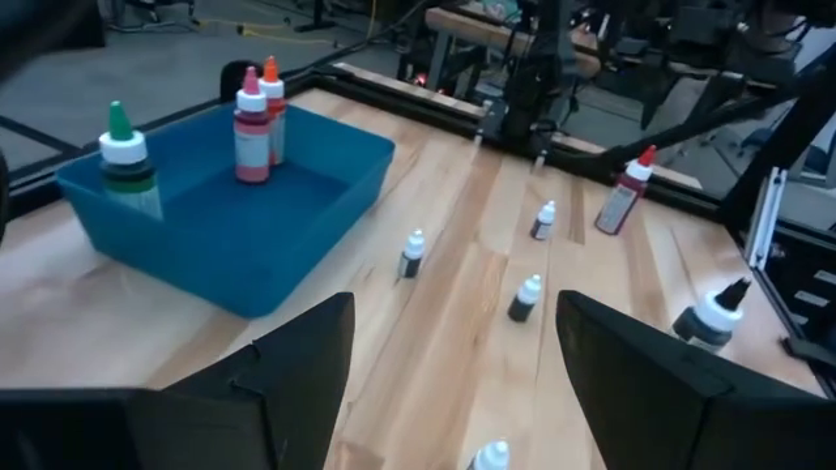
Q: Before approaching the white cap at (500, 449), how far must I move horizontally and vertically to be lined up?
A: You point straight at the white cap at (500, 449) after moving 34 millimeters right and 135 millimeters down.
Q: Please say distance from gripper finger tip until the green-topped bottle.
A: The straight-line distance between the gripper tips and the green-topped bottle is 308 millimeters.
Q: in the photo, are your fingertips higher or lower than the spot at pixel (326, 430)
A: In the photo, the fingertips appear higher than the spot at pixel (326, 430).
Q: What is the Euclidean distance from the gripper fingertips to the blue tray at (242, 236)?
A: From the end effector fingertips to the blue tray it is 340 millimeters.
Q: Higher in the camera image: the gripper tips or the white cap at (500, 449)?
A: The gripper tips are higher in the camera image.
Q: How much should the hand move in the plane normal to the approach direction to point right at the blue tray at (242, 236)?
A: The sideways and vertical offset from the gripper's axis to the blue tray at (242, 236) is 180 millimeters left and 78 millimeters down.
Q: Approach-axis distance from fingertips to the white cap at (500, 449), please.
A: For the fingertips to be even with the white cap at (500, 449), the arm must advance 84 millimeters.
